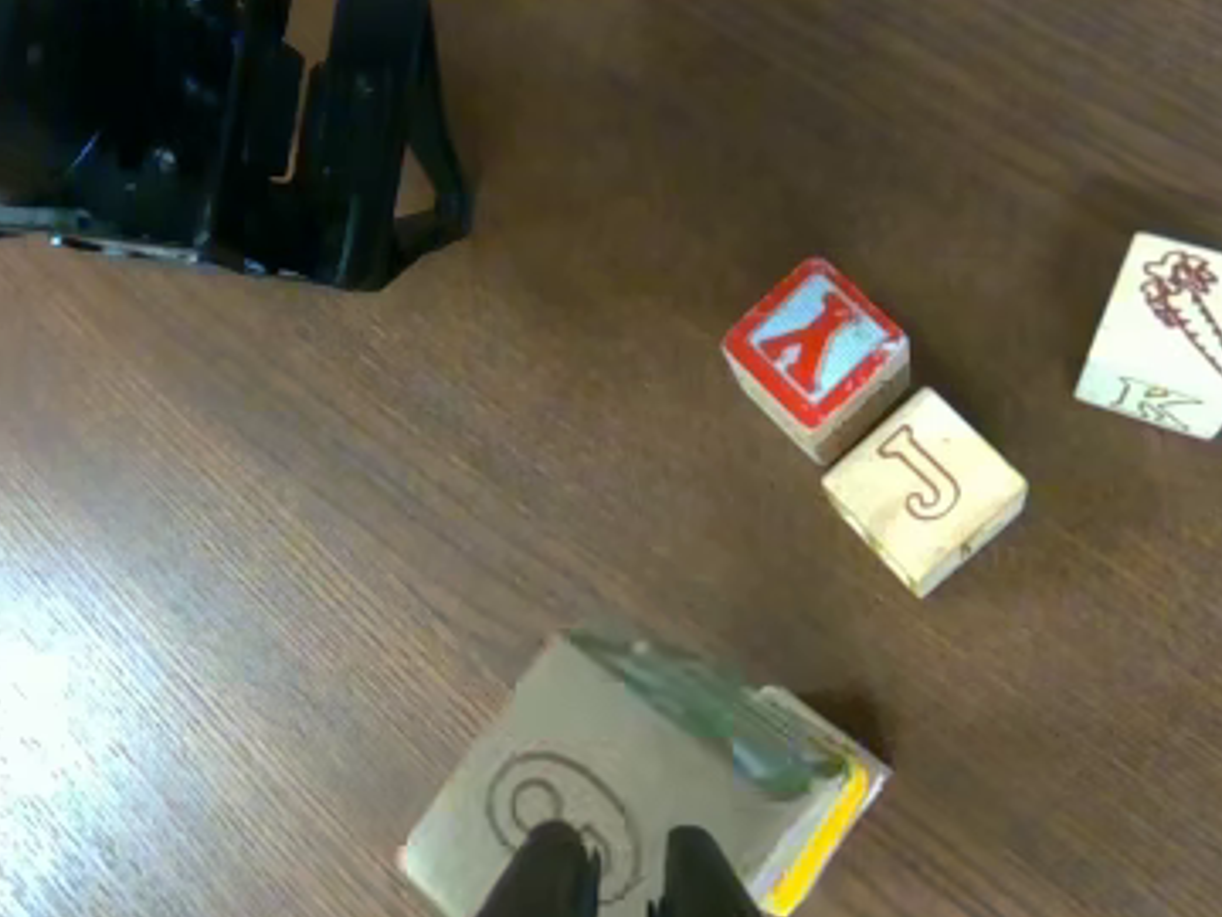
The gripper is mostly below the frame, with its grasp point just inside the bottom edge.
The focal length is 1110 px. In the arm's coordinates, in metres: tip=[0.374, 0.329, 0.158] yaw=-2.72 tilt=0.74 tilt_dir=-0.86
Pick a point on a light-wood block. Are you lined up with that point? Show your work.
Light-wood block: pixel (921, 490)
Where the gripper would land if it went straight down: (800, 823)
Offset right in the image ≈ 0.031 m
Offset up in the image ≈ 0.067 m
Image right, in the arm's axes = (cos(yaw), sin(yaw)) = (cos(-2.72), sin(-2.72)) = (-0.912, -0.409)
Image up, in the arm's axes = (-sin(yaw), cos(yaw)) = (0.409, -0.912)
Move = offset right × image right + offset up × image up = 0.031 × (-0.912, -0.409) + 0.067 × (0.409, -0.912) = (-0.001, -0.074) m
Target = tip + move = (0.374, 0.329) + (-0.001, -0.074) = (0.373, 0.255) m
Length of the move = √((-0.001)² + (-0.074)²) = 0.074 m
Lined up (within 0.02 m)? 0.074 ≥ 0.02, so no
